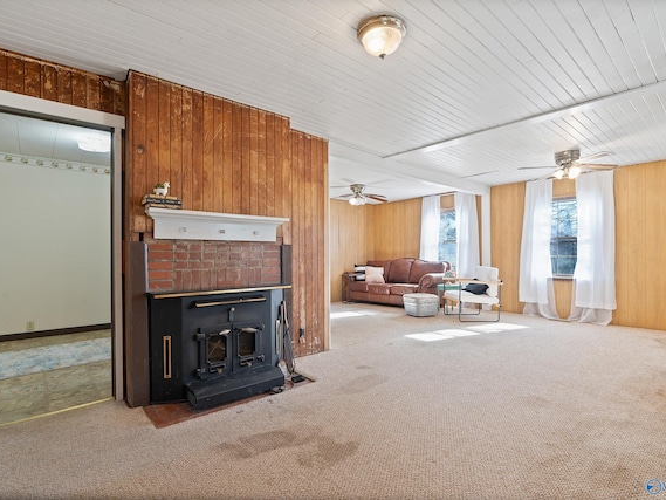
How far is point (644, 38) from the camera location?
7.49ft

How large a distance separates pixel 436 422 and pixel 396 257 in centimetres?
678

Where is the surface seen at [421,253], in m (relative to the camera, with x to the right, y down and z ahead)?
(2.07, 0.08, 8.28)

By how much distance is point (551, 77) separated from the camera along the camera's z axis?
9.16 ft

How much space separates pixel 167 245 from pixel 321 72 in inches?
70.2

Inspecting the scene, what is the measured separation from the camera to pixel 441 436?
7.09 ft

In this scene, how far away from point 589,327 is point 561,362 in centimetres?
236

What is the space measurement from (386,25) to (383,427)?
8.00 feet

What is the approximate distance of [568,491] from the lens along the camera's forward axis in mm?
1659

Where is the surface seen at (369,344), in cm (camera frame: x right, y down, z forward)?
(44, 117, 436)

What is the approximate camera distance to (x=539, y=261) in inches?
250

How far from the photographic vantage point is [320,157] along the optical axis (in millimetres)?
4093

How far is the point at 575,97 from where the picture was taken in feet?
10.3

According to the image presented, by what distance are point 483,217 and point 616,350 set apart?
365 cm

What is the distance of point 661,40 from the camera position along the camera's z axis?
7.57 feet

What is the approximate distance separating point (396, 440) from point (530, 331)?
3.87 m

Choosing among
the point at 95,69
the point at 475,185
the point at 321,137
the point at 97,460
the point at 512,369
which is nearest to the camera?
the point at 97,460

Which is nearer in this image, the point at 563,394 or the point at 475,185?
the point at 563,394

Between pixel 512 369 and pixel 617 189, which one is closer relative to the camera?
pixel 512 369

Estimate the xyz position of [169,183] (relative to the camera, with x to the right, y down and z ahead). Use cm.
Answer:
(-129, -52, 278)

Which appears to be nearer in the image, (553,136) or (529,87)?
(529,87)

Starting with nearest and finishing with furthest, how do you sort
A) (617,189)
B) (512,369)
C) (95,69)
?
(95,69)
(512,369)
(617,189)

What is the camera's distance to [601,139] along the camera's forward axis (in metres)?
4.25
